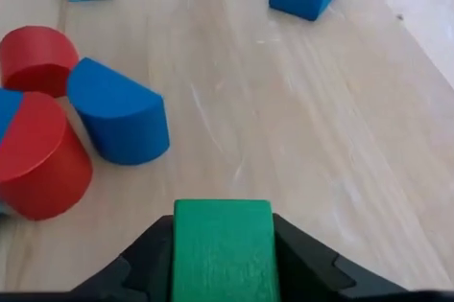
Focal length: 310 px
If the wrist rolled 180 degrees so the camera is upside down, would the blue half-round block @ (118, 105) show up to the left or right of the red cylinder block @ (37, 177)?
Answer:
left
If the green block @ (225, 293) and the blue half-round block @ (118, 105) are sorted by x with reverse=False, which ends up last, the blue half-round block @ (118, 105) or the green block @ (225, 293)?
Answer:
the green block
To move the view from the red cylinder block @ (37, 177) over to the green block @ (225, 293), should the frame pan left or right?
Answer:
right
